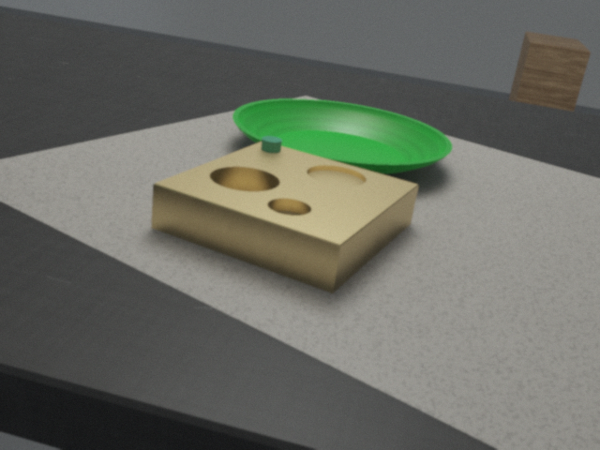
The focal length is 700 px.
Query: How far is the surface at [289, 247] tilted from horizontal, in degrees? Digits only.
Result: 90
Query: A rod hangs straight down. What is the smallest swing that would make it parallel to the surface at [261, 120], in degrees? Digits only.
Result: 60
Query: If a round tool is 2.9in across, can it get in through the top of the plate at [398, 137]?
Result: yes
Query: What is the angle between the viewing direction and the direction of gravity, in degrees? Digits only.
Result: 67
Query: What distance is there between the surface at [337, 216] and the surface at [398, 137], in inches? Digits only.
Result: 8.7
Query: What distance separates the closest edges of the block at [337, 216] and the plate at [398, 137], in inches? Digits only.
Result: 0.3
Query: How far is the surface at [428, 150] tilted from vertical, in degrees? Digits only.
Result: 60
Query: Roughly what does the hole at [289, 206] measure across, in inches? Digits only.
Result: 0.8
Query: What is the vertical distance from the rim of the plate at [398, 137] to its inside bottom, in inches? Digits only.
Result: 0.7
